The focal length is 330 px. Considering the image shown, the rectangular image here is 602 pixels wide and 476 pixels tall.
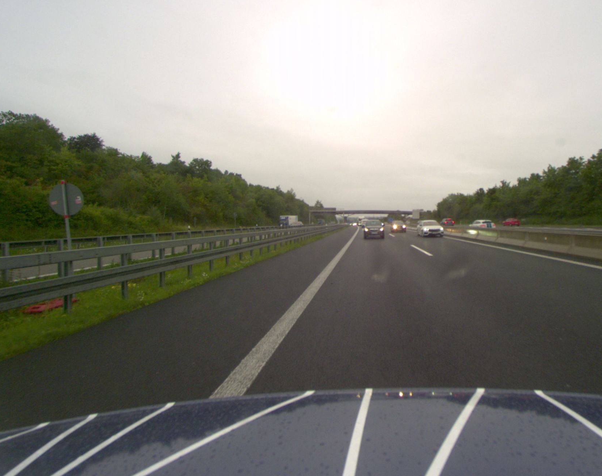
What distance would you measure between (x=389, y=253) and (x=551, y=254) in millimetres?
7057

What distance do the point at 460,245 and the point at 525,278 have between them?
35.3ft

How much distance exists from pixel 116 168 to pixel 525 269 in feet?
232

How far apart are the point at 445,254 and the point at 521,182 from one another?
7072 cm

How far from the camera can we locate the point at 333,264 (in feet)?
42.1

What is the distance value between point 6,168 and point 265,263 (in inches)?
2172

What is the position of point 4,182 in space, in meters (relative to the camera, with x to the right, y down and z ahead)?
(-17.03, -3.43, 23.98)

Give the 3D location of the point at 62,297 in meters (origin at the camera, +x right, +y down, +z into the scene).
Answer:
(-3.69, 0.93, 6.37)

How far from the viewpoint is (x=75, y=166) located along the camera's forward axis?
6270 centimetres

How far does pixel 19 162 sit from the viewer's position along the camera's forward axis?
186ft

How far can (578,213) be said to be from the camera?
45796mm

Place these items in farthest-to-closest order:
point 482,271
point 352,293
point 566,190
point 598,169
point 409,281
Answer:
point 566,190, point 598,169, point 482,271, point 409,281, point 352,293

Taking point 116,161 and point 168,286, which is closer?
point 168,286

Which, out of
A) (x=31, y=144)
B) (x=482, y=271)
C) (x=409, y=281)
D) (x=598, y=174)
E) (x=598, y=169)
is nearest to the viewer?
(x=409, y=281)

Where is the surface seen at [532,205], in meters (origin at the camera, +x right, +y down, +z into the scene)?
(47.42, -6.45, 58.67)

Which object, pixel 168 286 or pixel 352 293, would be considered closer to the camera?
pixel 352 293

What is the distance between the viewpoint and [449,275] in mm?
8959

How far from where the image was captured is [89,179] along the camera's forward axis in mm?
61238

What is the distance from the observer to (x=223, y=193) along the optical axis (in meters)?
81.8

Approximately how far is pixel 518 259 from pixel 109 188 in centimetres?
6014

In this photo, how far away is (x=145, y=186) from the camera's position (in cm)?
6949

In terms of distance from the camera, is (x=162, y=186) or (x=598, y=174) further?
(x=162, y=186)

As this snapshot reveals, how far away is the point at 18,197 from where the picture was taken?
25456 mm
